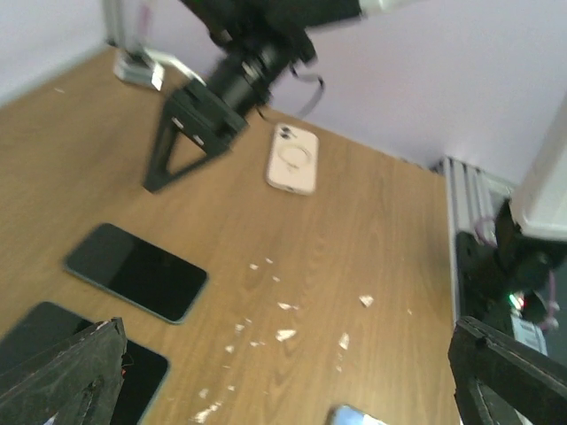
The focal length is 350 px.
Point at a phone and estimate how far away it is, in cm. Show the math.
Pixel: (128, 267)
Endpoints: (80, 243), (194, 299)
Apparent size = √((194 - 80)² + (299 - 243)²) = 127 px
Physical size ≈ 14.4 cm
Distance = focal length × physical size / apparent size = 350 × 14.4 / 127 = 39.7 cm
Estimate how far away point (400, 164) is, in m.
0.66
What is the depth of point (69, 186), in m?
0.44
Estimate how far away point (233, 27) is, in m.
0.32
